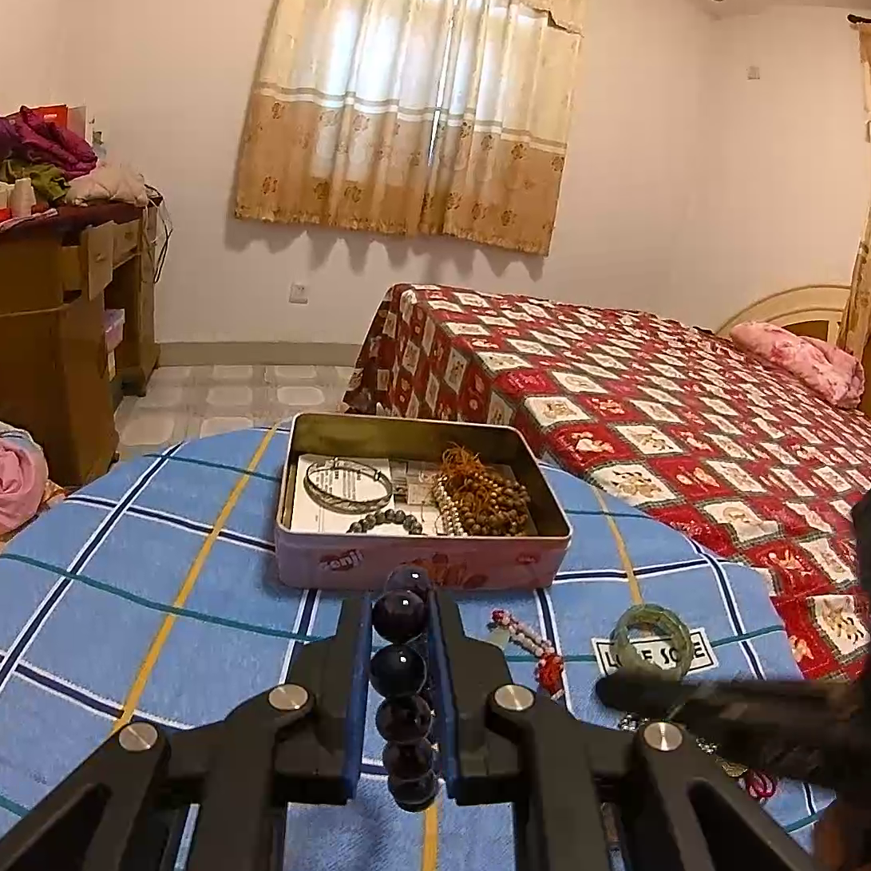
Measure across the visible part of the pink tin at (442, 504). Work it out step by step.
Physical size ≈ 21.0 cm
Edges: (280, 500), (561, 508)
Size in pixels = √((561 - 280)² + (508 - 500)²) = 281 px
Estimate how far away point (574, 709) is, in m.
0.247
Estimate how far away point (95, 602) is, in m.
0.252
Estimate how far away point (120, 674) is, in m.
0.219
